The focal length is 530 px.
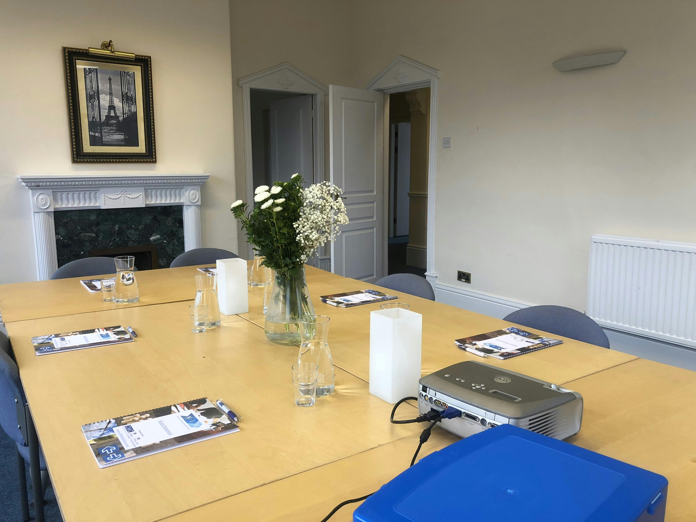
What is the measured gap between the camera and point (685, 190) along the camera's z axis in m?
3.25

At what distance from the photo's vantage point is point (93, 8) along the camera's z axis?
406 cm

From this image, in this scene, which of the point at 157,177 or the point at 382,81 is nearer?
the point at 157,177

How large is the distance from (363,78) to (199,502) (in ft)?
17.6

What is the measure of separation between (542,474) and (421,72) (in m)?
4.73

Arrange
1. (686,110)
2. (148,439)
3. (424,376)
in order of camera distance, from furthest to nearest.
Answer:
(686,110), (424,376), (148,439)

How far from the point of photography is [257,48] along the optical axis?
5.21 metres

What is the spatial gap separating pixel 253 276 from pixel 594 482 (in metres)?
2.12

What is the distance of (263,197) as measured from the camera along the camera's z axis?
1.58m

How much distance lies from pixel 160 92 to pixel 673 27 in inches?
146

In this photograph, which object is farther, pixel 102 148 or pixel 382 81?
pixel 382 81

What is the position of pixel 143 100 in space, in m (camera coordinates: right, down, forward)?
(-1.67, -1.30, 4.34)

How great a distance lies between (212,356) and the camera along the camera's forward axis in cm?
160

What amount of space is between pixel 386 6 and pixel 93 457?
17.2 ft

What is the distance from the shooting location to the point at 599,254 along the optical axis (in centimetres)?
358

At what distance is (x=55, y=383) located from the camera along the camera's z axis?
54.7 inches

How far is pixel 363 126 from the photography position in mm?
5363

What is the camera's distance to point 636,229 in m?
3.50

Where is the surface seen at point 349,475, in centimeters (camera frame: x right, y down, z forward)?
(0, 39, 98)

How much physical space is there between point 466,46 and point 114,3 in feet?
9.35

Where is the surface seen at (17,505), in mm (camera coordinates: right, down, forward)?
(-1265, 938, 2045)

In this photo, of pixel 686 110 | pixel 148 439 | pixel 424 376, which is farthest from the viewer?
pixel 686 110
